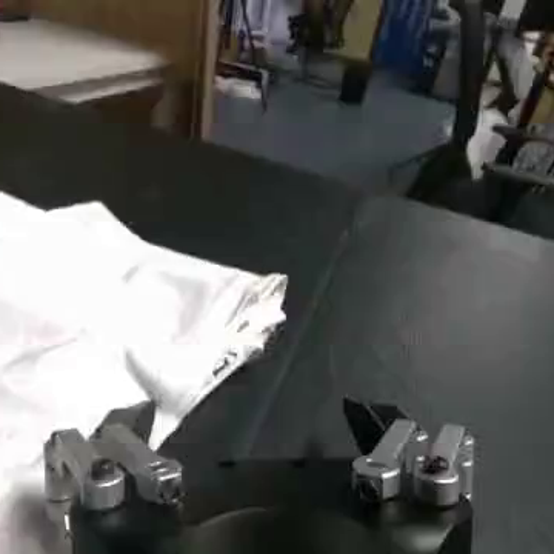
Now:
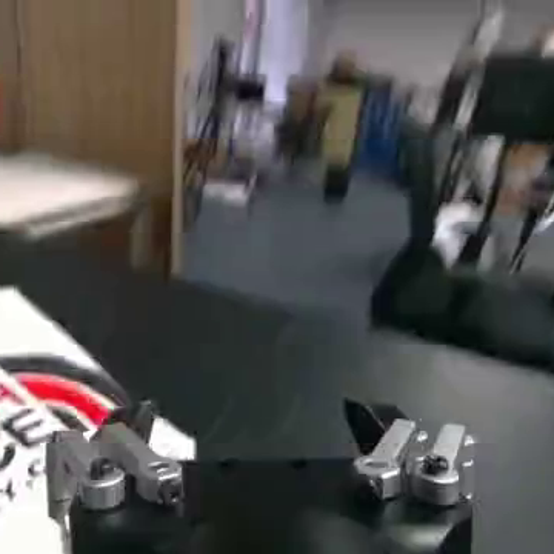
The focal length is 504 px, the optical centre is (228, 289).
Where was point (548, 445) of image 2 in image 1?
out of view
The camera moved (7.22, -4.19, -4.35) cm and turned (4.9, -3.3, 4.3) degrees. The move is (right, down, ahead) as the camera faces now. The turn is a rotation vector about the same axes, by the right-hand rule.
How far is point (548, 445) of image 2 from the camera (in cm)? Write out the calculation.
Same point in image 1: out of view, so can't triangulate
Estimated depth ≈ 32.7 cm
